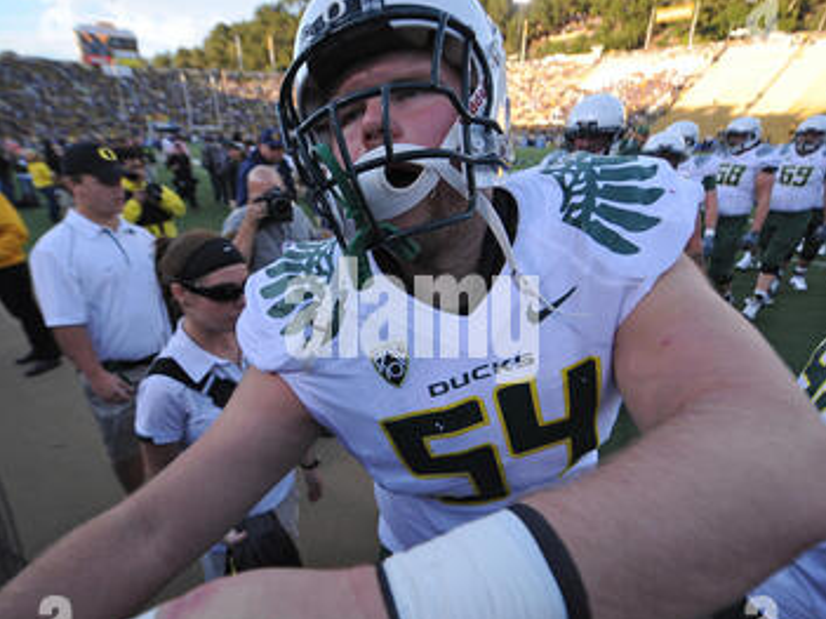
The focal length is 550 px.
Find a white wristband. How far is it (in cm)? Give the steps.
Position in the image: (488, 598)
Edge pixels: (391, 606), (584, 594)
Apparent span = √((584 - 391)² + (606 - 594)²) = 193 px
Real span ≈ 10.1 cm
Depth = focal length × real span / apparent span = 550 × 10.1 / 193 = 28.8 cm
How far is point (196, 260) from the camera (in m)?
0.99
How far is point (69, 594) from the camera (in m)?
0.42
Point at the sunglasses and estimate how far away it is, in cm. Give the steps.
Position in the image: (217, 293)
Edge pixels: (180, 283), (243, 293)
Apparent span = √((243 - 180)² + (293 - 283)²) = 64 px
Real span ≈ 11.4 cm
Depth = focal length × real span / apparent span = 550 × 11.4 / 64 = 98.0 cm
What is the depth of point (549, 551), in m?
0.29
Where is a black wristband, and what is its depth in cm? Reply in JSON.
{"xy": [563, 580], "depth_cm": 28.7}
